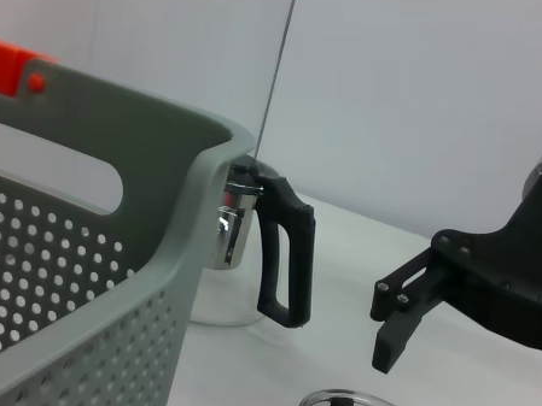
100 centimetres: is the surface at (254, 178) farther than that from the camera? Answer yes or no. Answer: no
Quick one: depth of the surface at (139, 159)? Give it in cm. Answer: 33.8
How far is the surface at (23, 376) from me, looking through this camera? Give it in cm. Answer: 16.8
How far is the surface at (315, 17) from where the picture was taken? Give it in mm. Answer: 918
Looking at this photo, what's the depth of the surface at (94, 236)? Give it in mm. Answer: 355
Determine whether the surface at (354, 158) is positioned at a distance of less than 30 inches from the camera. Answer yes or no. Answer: no
